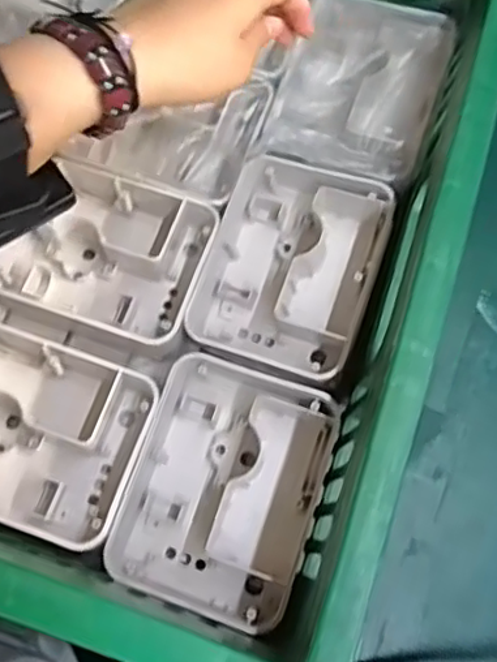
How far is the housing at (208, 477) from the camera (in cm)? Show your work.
Edge pixels: (271, 376), (185, 609)
Actual size: about 14.2 cm
Size in the image = sqrt((271 - 185)^2 + (609 - 376)^2) = 248 px
Focal length: about 730 px
Distance = focal length * actual size / size in the image = 730 * 14.2 / 248 = 41.8 cm
